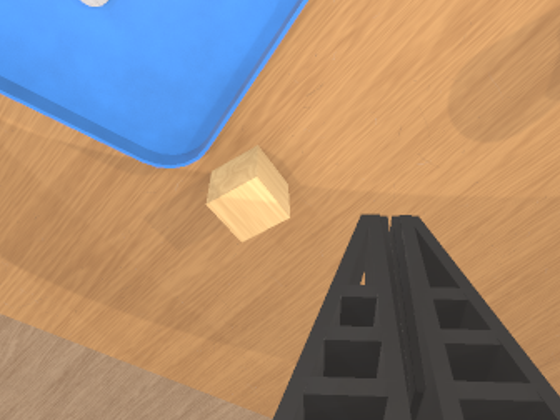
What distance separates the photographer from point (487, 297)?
51.4 cm

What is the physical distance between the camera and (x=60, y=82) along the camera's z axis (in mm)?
353

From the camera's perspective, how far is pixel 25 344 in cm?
177.6

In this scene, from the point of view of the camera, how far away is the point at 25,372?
1876 millimetres

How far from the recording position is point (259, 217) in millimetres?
377

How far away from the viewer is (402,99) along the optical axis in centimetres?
36.7

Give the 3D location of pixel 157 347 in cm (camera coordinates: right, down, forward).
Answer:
(-13.4, 15.3, 54.7)

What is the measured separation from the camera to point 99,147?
39.0 cm

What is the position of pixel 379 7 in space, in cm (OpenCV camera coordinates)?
(7.0, -14.3, 32.4)

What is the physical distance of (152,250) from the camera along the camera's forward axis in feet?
1.504

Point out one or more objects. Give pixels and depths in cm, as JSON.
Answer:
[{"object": "cube", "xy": [249, 194], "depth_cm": 36.3}]
